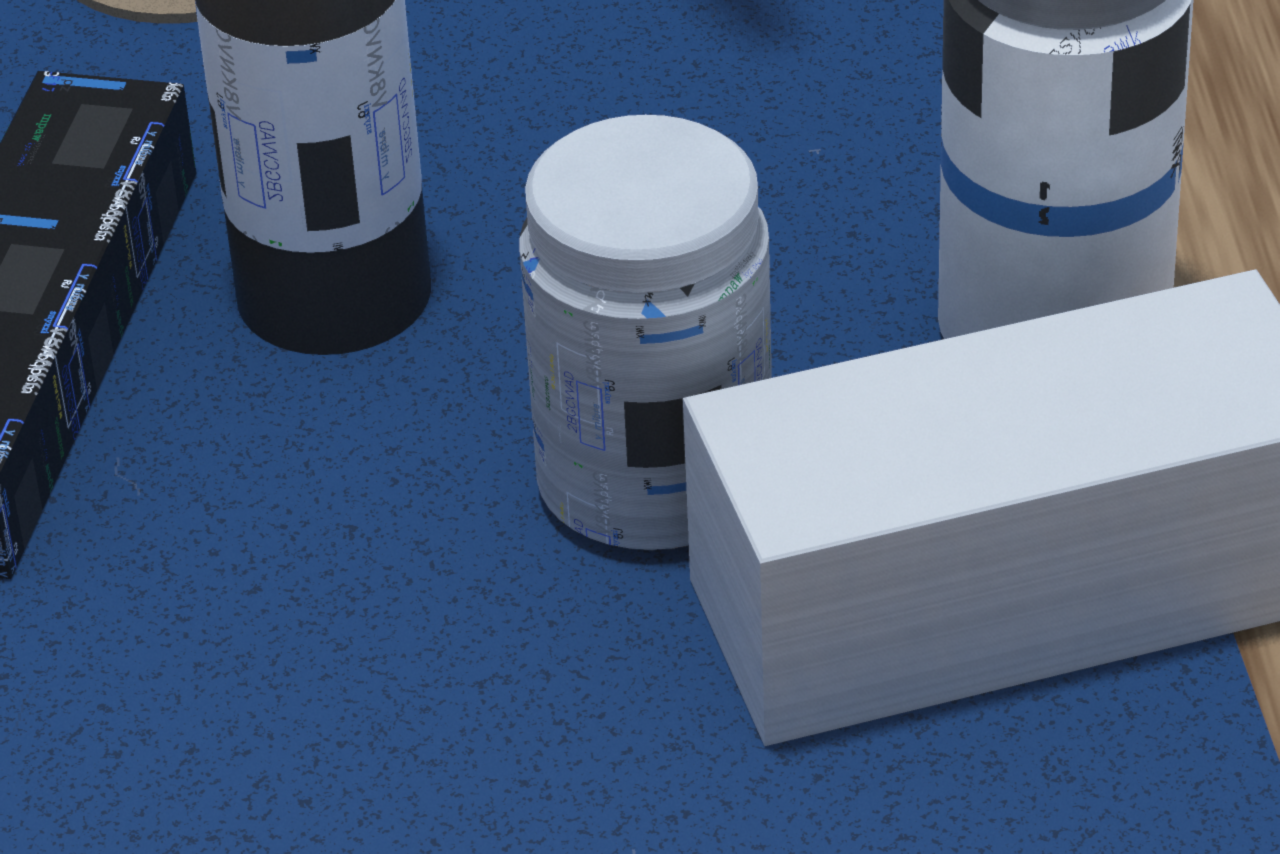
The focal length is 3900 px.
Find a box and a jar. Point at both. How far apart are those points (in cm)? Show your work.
Box: pixel (990, 506), depth ~ 101.6 cm
Jar: pixel (637, 314), depth ~ 104.4 cm
Difference across the image ~ 10.5 cm
Depth difference = 104.4 - 101.6 = 2.8 cm
Distance = sqrt(difference across the image**2 + depth difference**2) = sqrt(10.5**2 + 2.8**2) = 10.9 cm
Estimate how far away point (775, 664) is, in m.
1.030
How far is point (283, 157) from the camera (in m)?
1.129
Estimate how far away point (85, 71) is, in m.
1.291
